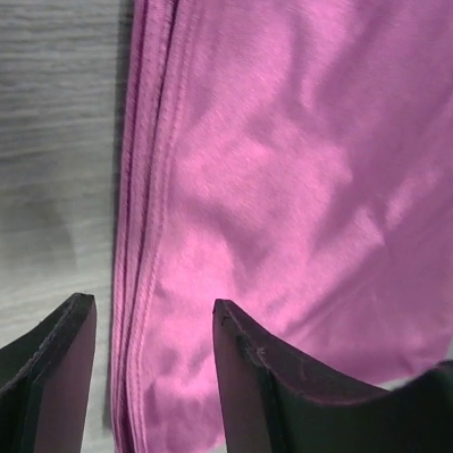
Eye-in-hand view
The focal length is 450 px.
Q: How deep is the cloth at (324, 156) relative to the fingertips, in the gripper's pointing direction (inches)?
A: 2.4
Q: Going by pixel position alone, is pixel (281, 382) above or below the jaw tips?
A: below
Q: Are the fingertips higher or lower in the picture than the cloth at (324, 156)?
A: lower
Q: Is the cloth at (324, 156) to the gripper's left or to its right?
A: right
